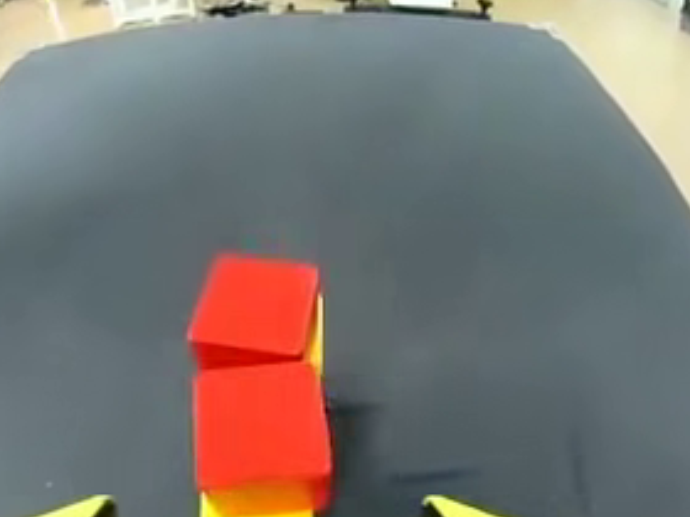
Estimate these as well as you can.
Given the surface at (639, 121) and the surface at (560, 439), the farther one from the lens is the surface at (639, 121).
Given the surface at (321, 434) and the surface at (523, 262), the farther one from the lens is the surface at (523, 262).
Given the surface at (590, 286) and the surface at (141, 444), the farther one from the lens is the surface at (590, 286).
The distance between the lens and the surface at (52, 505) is 195 mm.
